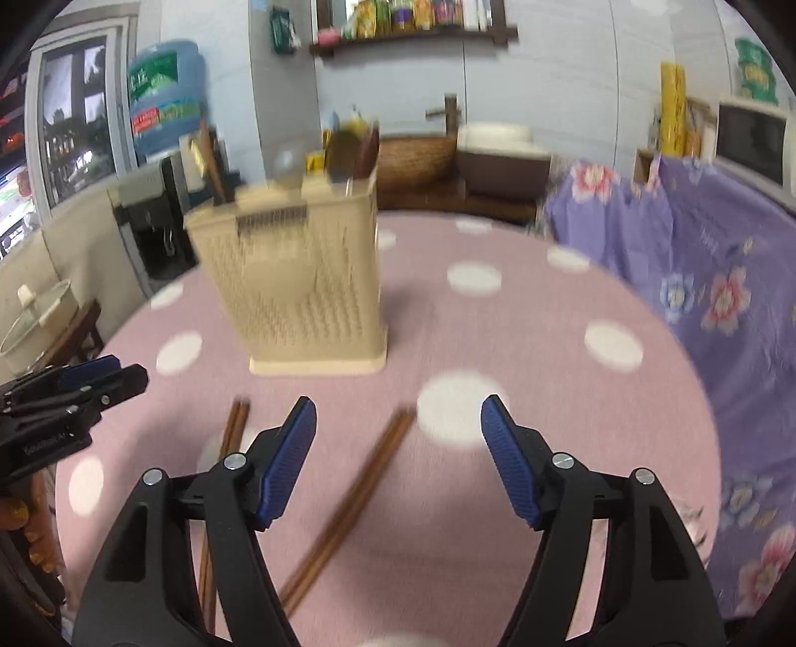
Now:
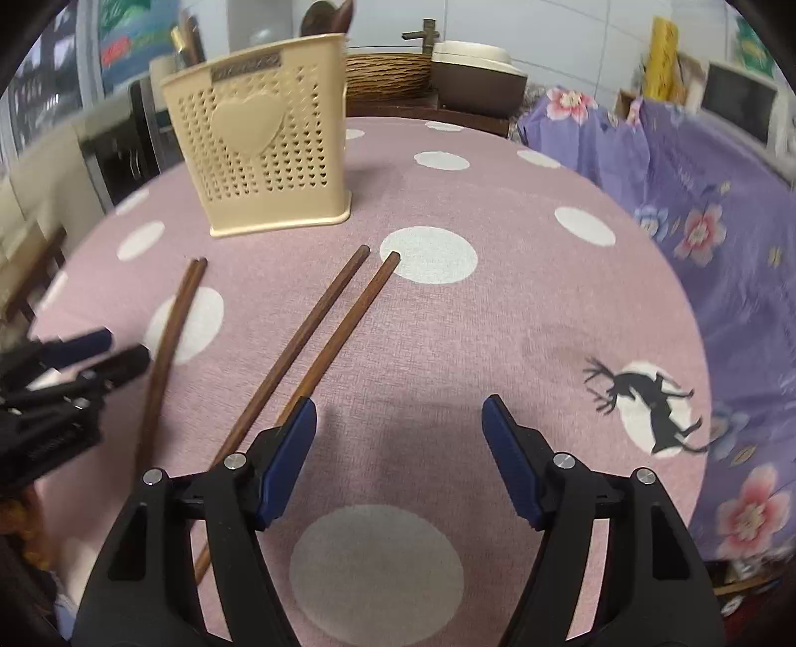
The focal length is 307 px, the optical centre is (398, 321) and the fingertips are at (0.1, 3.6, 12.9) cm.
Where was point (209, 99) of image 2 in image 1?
[237, 244]
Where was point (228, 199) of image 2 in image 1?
[265, 341]
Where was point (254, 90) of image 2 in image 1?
[283, 241]
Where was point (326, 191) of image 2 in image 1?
[362, 343]
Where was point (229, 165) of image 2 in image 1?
[264, 310]
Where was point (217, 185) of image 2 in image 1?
[253, 327]
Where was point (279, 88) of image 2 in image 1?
[309, 241]
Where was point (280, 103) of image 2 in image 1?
[311, 257]
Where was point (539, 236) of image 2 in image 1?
[569, 370]
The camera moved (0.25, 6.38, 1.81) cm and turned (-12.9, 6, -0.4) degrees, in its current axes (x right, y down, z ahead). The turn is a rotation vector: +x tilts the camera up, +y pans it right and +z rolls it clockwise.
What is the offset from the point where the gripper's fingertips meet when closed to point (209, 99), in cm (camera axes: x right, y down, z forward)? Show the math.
Same point in image 1: (237, 244)
Lens distortion: too large to triangulate
Depth ≈ 14.0 cm
Right of the camera ≈ -13.3 cm
Down from the camera ≈ -15.5 cm
Offset = (right, down, depth) - fingertips = (-13.3, -15.5, 14.0) - (0.1, 3.6, 12.9) = (-13.4, -19.1, 1.1) cm
If I closed now, would that point be between the fingertips? no
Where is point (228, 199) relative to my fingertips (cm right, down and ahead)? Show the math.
Same point in image 1: (265, 341)
Lens distortion: too large to triangulate
Depth ≈ 21.1 cm
Right of the camera ≈ -14.2 cm
Down from the camera ≈ -10.1 cm
Offset = (right, down, depth) - fingertips = (-14.2, -10.1, 21.1) - (0.1, 3.6, 12.9) = (-14.3, -13.7, 8.2) cm
If I closed now, would that point be between the fingertips? no
